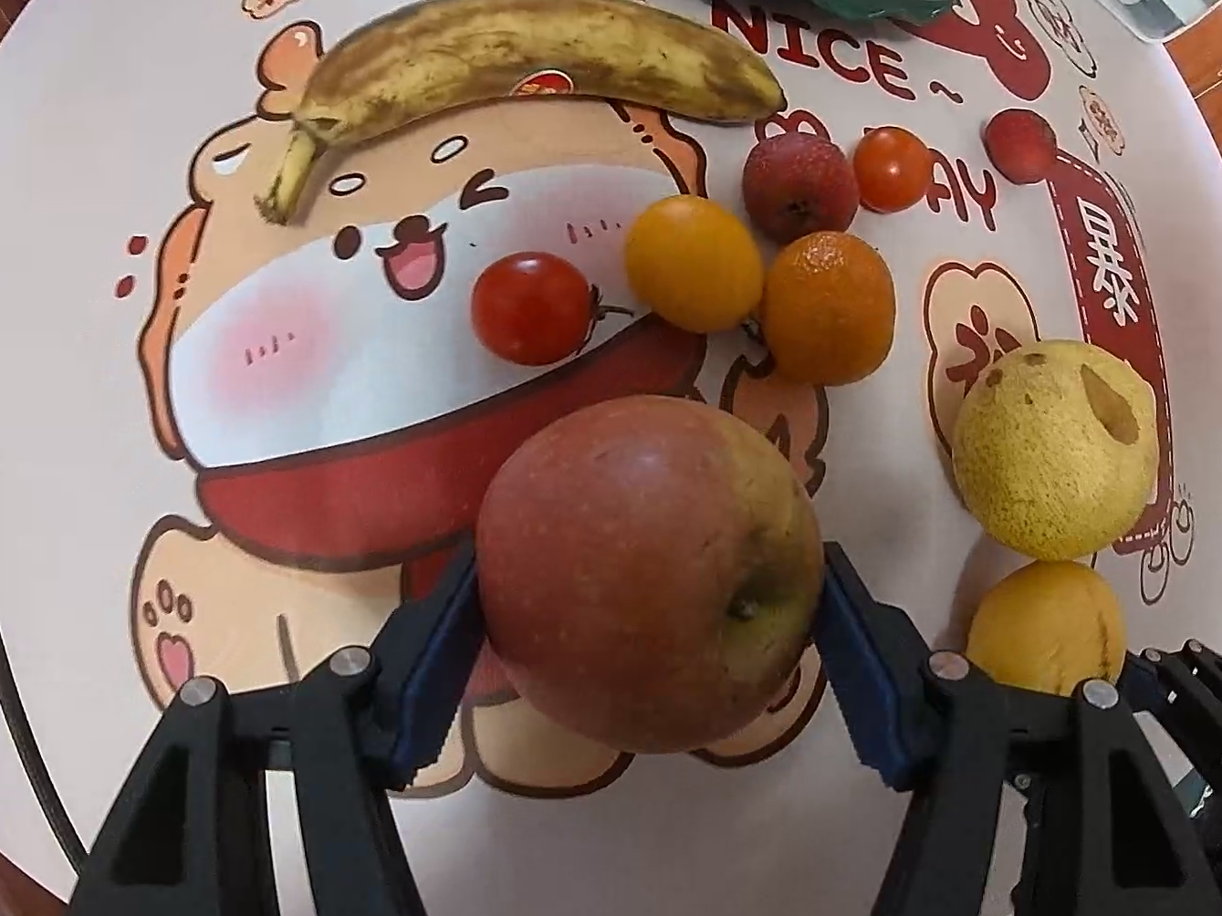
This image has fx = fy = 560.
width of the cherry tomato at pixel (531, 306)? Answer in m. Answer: 0.028 metres
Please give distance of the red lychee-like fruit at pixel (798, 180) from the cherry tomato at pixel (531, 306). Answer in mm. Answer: 78 millimetres
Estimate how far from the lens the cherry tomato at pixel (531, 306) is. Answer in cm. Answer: 12.1 centimetres
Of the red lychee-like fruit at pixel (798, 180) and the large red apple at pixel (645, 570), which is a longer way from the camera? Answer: the red lychee-like fruit
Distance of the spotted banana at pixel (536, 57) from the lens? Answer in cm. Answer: 12.8 centimetres
